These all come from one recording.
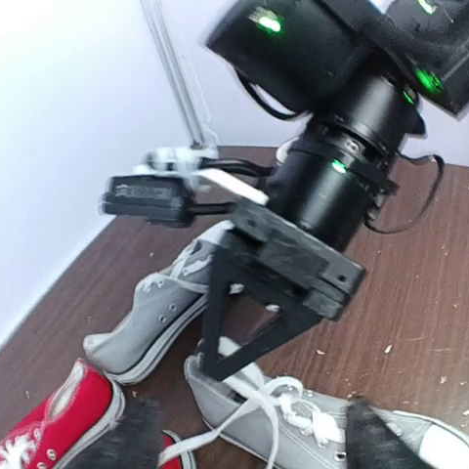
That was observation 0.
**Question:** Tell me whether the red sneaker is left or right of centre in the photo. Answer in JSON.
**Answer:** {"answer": "left"}

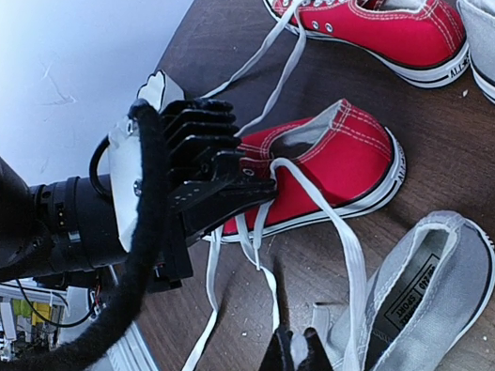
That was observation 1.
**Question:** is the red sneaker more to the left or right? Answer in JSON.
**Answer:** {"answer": "right"}

